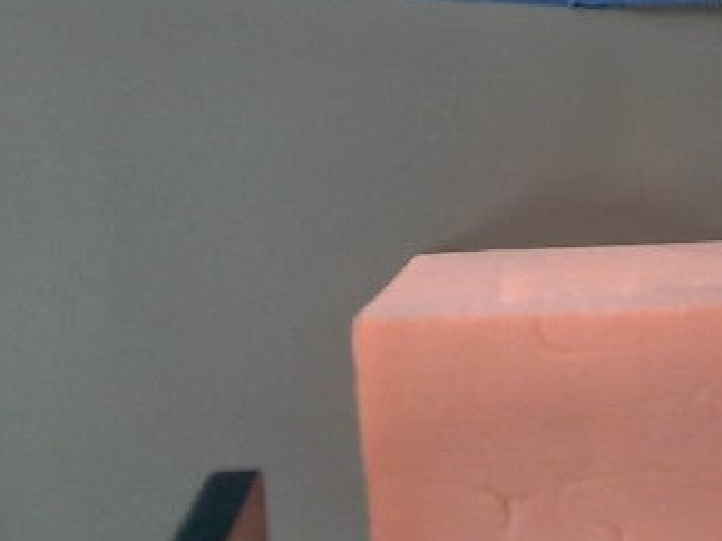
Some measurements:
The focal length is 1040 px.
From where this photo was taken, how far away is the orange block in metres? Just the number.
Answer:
0.133
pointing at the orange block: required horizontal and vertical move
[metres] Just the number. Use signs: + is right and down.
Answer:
+0.000, -0.022
